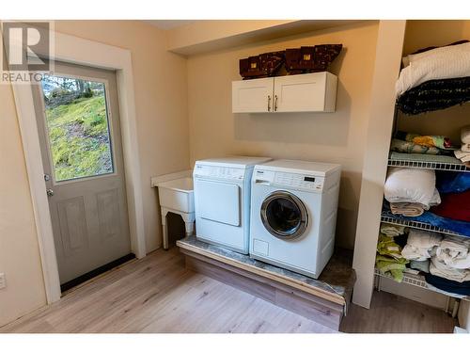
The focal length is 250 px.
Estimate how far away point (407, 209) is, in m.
1.73
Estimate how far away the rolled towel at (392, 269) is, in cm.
189.6
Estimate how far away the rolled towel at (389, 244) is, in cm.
192.3
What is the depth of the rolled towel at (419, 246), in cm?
177.8
